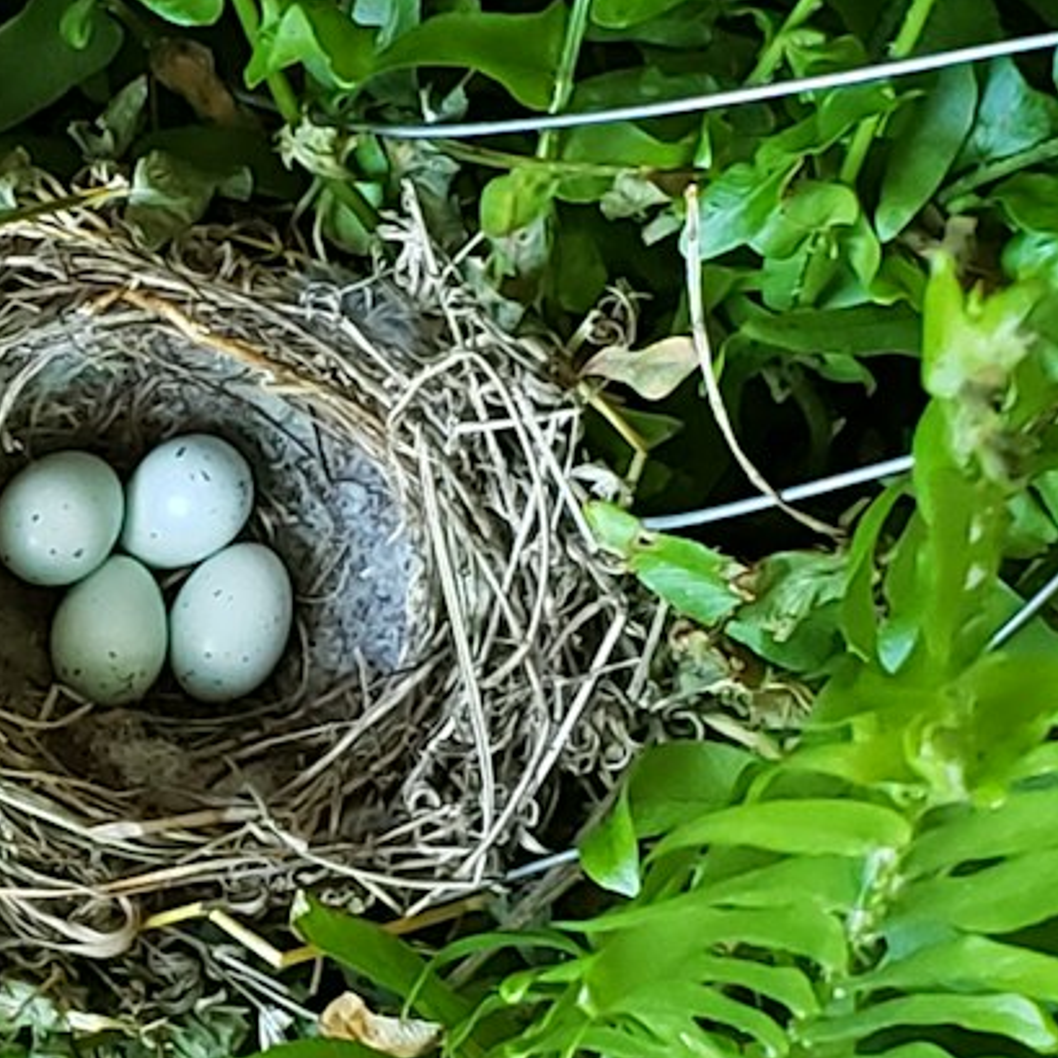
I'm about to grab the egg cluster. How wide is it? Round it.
around 0.04m
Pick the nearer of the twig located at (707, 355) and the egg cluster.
the twig
